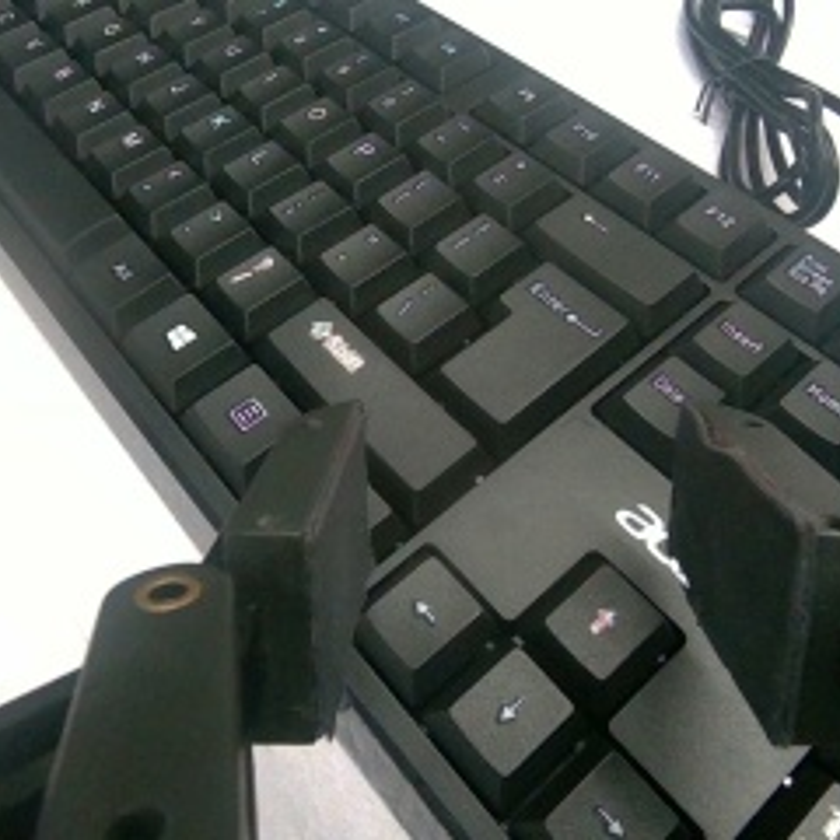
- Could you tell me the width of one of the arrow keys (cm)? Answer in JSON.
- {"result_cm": 1.6}
